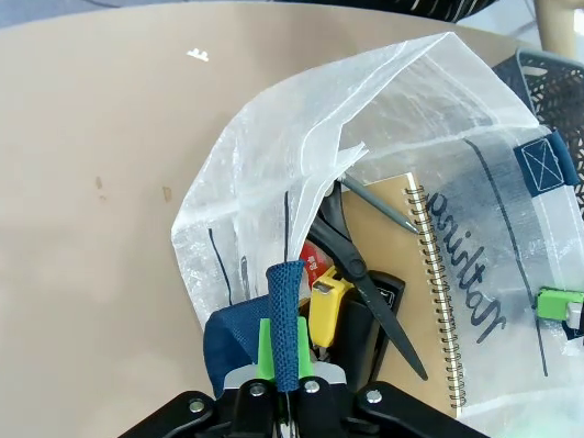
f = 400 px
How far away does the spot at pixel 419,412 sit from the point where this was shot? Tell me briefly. Roughly 95mm.
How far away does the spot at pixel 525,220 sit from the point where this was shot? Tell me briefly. Roughly 254mm.
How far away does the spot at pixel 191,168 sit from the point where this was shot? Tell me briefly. Roughly 345mm.
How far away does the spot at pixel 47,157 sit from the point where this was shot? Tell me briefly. Roughly 293mm.
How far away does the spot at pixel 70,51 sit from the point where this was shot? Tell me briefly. Roughly 308mm.
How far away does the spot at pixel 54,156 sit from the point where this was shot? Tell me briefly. Roughly 296mm.
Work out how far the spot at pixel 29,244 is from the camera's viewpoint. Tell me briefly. Somewhere near 280mm.
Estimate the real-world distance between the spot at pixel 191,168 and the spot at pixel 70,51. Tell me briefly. Roughly 165mm.
